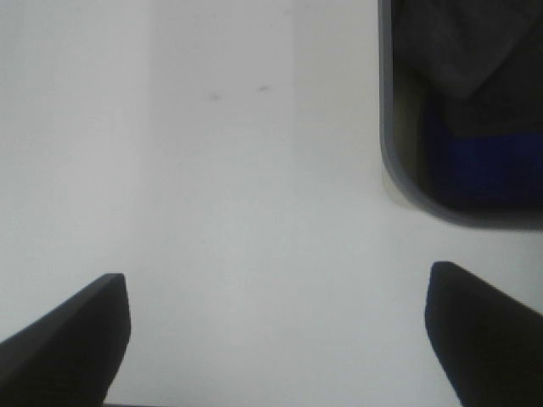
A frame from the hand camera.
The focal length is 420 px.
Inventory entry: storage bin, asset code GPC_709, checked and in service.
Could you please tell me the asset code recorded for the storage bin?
The asset code recorded for the storage bin is GPC_709.
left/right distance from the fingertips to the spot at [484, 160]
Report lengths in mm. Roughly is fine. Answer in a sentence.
I'd say 198mm to the right.
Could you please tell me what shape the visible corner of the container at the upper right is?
A rounded corner
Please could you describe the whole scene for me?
A pale, mostly bare surface fills much of the view, with two dark gripper fingers reaching in from the lower corners. At the upper right is part of a grey-rimmed container holding dark grey, cloth-like material and a dark blue area. The picture is slightly blurry.
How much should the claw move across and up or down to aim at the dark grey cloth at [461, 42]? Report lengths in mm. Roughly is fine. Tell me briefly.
About 175mm to the right and 58mm up.
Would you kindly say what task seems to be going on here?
The gripper, open and empty, seems to be working near a bin with dark cloth-like material in it, but the exact task isn't clear.
